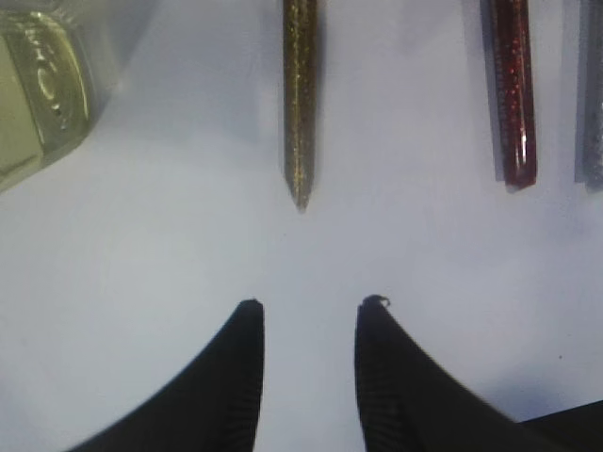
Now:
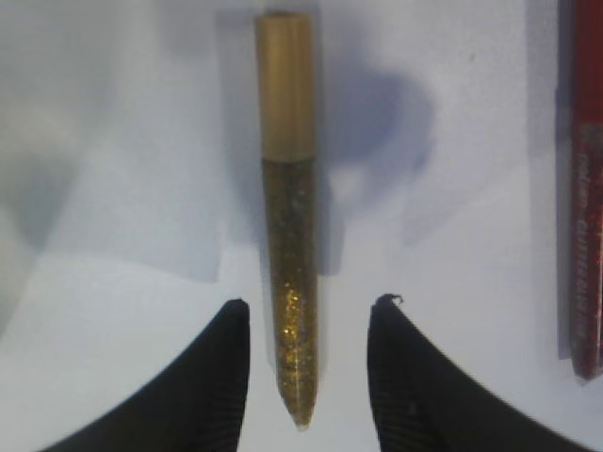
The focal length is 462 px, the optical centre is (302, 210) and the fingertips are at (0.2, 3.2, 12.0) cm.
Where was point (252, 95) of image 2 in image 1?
out of view
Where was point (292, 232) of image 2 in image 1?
[300, 30]
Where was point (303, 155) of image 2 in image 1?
out of view
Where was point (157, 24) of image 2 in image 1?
out of view
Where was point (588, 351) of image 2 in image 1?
[510, 156]
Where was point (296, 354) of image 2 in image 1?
[299, 136]
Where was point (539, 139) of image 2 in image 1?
out of view
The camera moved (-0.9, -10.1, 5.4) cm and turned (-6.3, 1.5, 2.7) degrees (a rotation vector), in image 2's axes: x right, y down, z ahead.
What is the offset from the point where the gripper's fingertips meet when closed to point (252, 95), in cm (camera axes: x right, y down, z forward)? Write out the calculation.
Same point in image 1: out of view, so can't triangulate
Estimated depth ~ 11.7 cm
Right of the camera = (x - centre x) * depth / focal length = (252 - 302) * 11.7 / 462 = -1.3 cm
Down from the camera = (y - centre y) * depth / focal length = (95 - 210) * 11.7 / 462 = -2.9 cm
From the fingertips = (right, down, depth) - fingertips = (-1.3, -2.9, 11.7) - (0.2, 3.2, 12.0) = (-1.5, -6.1, -0.3) cm
Between the fingers? no
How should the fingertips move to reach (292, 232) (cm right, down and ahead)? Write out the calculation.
Same point in image 1: (300, 30)
Lens distortion: small
With the camera's turn undone = (300, 30) rotated by (6.3, -1.5, -2.7) degrees = (277, -31)
Parallax in y = -31 - 232 = -263 px
Pixels from centre = -31 - 210 = -241 px
Depth = (focal length * move down - pixels from centre * move ahead) / parallax = (462 * (-10.1) - (-241) * 5.4) / (-263) = (-4666.2 - (-1301.4)) / (-263) = -3364.8 / (-263) = 12.8 cm
Right of the camera = (x - centre x) * depth / focal length = (292 - 302) * 12.8 / 462 = -0.3 cm
Down from the camera = (y - centre y) * depth / focal length = (232 - 210) * 12.8 / 462 = 0.6 cm
From the fingertips = (right, down, depth) - fingertips = (-0.3, 0.6, 12.8) - (0.2, 3.2, 12.0) = (-0.5, -2.6, 0.8) cm
Between the fingers? no
